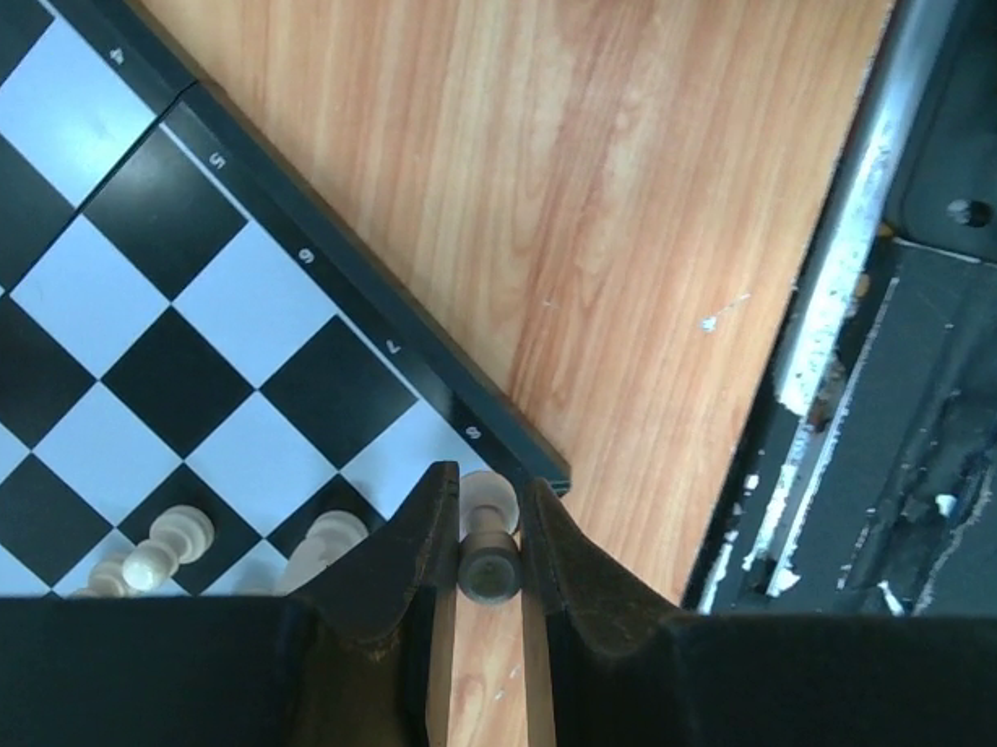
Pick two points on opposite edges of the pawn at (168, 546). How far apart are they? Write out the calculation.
Real size ≈ 2.7 cm
Edges: (129, 586), (202, 513)
Size in the image = sqrt((202 - 129)^2 + (586 - 513)^2) = 103 px
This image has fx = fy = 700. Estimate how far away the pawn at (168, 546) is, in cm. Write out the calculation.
Depth = focal length * real size / size in the image = 700 * 2.7 / 103 = 18.3 cm
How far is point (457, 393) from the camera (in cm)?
18.8
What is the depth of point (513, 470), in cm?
19.2
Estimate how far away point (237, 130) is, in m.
0.173
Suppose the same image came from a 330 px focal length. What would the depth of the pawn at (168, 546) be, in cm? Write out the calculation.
Depth = focal length * real size / size in the image = 330 * 2.7 / 103 = 8.7 cm
